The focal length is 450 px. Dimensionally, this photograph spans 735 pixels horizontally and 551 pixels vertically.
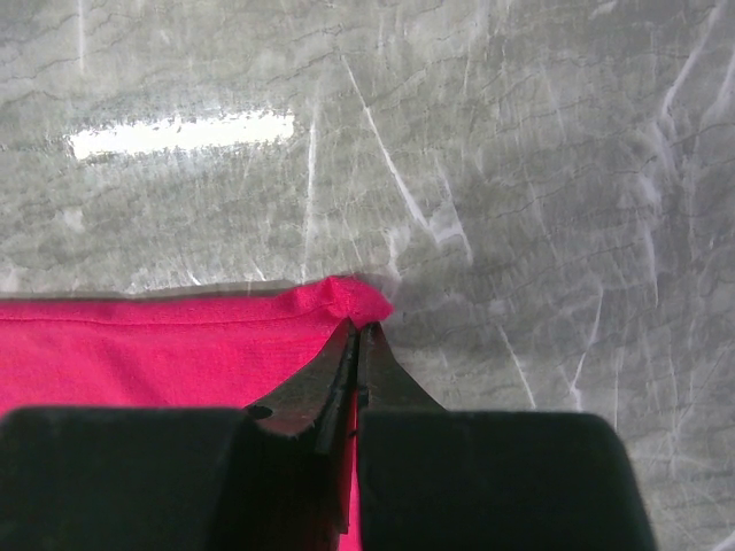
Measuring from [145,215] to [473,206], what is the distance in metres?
0.103

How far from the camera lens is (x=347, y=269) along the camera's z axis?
0.144 metres

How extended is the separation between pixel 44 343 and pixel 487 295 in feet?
0.519

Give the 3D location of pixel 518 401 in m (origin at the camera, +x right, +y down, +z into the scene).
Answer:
(0.049, 0.044, 0.156)

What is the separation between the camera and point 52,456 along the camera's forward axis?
1.25 inches

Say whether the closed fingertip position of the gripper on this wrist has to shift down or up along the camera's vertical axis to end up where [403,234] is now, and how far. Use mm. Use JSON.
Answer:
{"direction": "up", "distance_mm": 30}

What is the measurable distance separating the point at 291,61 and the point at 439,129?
0.045 meters

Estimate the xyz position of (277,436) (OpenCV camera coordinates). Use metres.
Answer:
(-0.009, 0.015, 0.042)

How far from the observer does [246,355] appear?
159 mm

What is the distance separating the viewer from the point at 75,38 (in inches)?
4.98

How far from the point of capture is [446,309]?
14.6 centimetres

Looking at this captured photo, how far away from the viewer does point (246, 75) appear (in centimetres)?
12.6

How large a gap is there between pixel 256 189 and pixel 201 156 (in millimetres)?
19

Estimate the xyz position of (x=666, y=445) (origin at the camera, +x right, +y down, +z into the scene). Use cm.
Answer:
(10.2, 6.1, 15.7)

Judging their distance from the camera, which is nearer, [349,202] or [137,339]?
[349,202]

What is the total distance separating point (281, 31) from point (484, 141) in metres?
0.062

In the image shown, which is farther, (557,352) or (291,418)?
(557,352)

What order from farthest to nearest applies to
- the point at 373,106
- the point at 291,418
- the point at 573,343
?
1. the point at 573,343
2. the point at 373,106
3. the point at 291,418

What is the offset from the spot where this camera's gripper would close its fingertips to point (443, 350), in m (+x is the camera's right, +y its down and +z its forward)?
(0.028, 0.007, 0.002)

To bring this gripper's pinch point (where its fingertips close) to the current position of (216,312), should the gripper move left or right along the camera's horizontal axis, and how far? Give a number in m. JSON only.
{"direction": "left", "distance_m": 0.049}

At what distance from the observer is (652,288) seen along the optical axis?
0.137 m

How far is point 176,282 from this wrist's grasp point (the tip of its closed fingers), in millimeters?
64

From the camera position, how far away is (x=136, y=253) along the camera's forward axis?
14.9cm

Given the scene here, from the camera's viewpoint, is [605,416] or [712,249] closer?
[712,249]

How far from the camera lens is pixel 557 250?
0.135 m

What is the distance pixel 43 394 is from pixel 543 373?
7.37 inches

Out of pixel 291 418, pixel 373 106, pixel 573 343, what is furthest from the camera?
pixel 573 343
